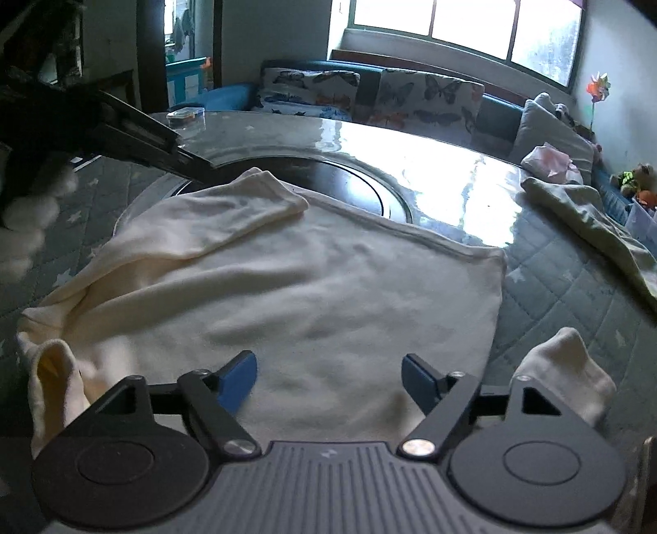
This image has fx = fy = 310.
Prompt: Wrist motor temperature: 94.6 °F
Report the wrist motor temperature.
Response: 94.6 °F

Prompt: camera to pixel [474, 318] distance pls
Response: about 19.9 centimetres

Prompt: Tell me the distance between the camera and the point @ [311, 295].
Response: about 21.0 centimetres

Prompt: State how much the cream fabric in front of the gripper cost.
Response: Can't tell from the photo

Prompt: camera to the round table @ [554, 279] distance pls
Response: about 25.4 centimetres

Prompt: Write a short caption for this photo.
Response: Robot gripper over a cream cloth

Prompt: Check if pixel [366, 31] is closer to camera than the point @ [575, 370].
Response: no

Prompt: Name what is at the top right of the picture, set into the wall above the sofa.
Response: A window

